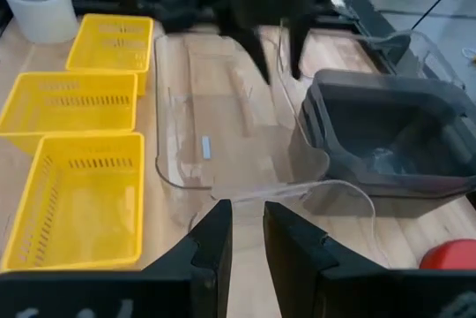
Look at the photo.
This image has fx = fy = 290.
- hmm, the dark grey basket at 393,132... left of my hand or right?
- Right.
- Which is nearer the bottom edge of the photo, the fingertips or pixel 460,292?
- Pixel 460,292.
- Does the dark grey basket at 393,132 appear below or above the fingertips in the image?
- Above.
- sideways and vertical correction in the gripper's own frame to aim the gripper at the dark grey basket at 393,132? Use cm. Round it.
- Right: 24 cm and down: 5 cm.
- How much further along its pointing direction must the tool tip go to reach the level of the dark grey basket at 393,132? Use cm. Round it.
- 32 cm.
